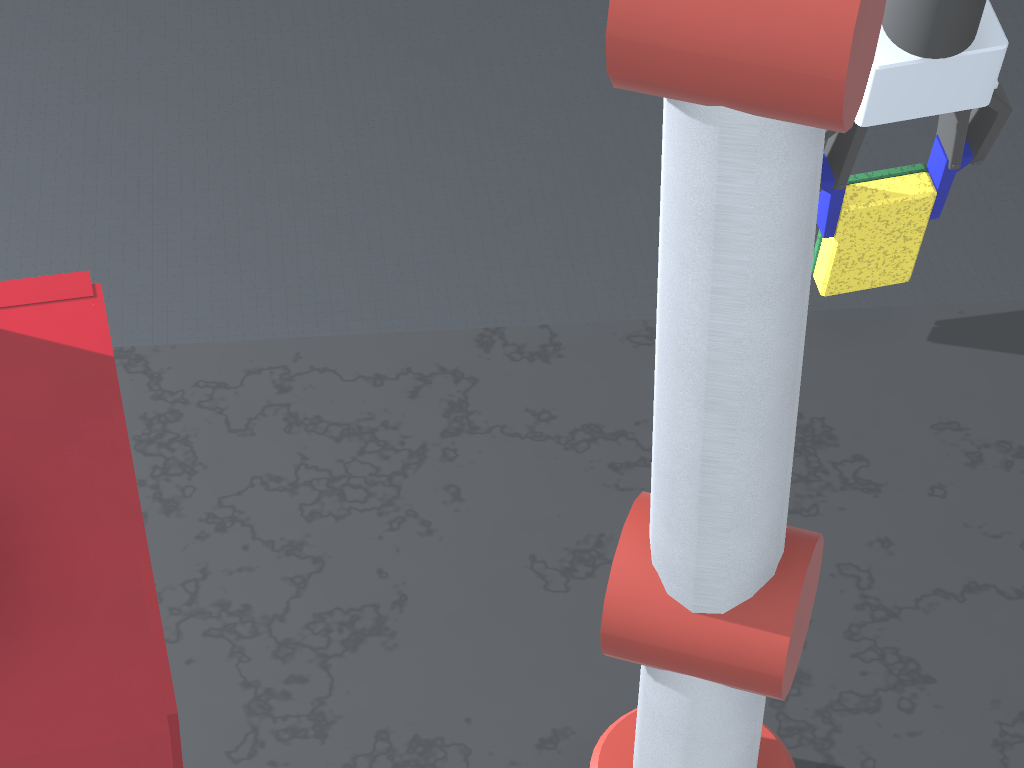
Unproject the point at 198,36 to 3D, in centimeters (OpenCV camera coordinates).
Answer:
(-42.2, -46.7, 325.4)

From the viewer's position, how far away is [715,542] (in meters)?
1.053

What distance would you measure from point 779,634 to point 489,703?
0.817 ft

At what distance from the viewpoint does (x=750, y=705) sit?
1.145m

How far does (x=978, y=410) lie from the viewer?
1.481 metres

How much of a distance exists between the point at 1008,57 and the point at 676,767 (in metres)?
2.265

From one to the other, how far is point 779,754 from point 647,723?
3.53 inches

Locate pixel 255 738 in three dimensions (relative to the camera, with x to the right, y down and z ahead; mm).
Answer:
(-134, 185, 1264)

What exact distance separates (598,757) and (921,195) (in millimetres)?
430

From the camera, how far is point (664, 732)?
3.791 ft

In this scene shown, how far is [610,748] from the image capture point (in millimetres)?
1218

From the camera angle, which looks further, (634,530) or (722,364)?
(634,530)

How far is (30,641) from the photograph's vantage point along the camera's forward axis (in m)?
0.768

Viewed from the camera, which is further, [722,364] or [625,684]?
[625,684]

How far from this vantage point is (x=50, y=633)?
30.36 inches

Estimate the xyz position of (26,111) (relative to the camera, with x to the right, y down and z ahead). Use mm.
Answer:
(-623, -350, 3107)

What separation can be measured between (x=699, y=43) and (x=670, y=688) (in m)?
0.393

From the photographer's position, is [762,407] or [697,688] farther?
[697,688]

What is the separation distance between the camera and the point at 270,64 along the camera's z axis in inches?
126.20

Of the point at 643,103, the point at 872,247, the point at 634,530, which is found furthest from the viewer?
the point at 643,103

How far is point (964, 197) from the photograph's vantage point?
300.8 cm

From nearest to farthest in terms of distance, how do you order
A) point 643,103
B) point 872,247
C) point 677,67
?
point 677,67
point 872,247
point 643,103

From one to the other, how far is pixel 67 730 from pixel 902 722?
0.647 m
